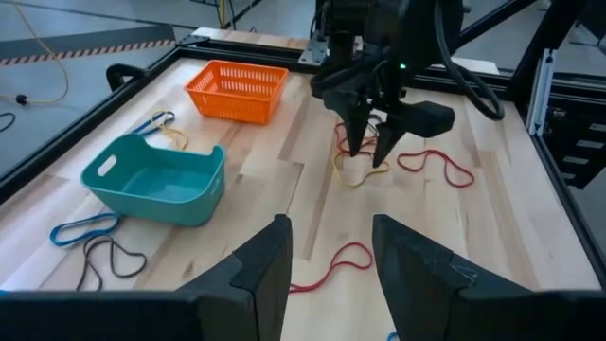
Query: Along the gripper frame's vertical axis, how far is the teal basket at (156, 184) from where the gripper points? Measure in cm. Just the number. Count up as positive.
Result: -10.1
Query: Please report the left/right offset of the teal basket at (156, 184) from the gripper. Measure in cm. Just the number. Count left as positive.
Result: 21.5
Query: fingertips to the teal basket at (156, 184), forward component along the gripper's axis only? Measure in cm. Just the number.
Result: 29.1
